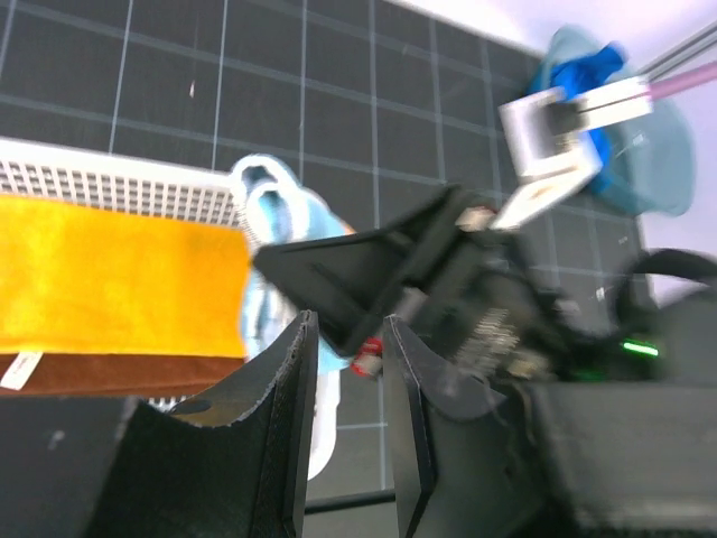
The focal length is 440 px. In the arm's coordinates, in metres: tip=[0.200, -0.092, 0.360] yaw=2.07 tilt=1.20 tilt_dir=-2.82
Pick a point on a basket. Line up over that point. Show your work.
Basket: pixel (95, 179)
Going straight down, the gripper lands at: (212, 376)
Offset right in the picture: about -0.120 m
Offset up in the picture: about 0.152 m
Picture right, in the arm's axes = (cos(yaw), sin(yaw)) = (cos(2.07), sin(2.07)) = (-0.479, 0.878)
Picture up, in the arm's axes = (-sin(yaw), cos(yaw)) = (-0.878, -0.479)
Move = offset right * picture right + offset up * picture up = -0.120 * (-0.479, 0.878) + 0.152 * (-0.878, -0.479) = (-0.076, -0.178) m
New position = tip + move = (0.200, -0.092) + (-0.076, -0.178) = (0.124, -0.270) m
Distance to move = sqrt((-0.076)^2 + (-0.178)^2) = 0.194 m
Lined up before the move (within 0.02 m)? 0.194 >= 0.02, so no
